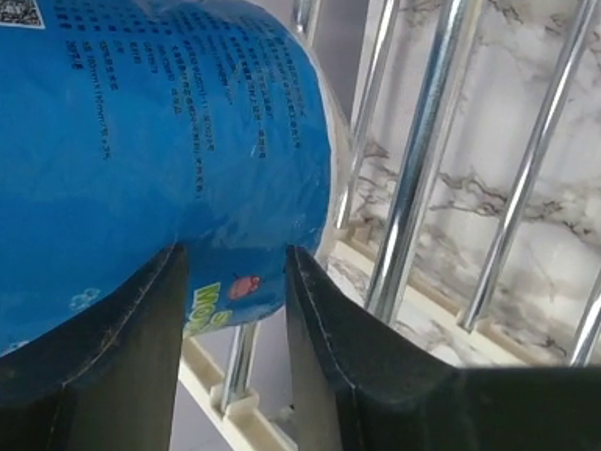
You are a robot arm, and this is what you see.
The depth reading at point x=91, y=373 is 7.5 cm.
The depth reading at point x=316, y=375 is 8.2 cm.
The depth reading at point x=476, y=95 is 36.3 cm.
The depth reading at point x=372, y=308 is 18.0 cm.
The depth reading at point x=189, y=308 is 16.4 cm.
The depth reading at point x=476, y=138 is 36.7 cm.
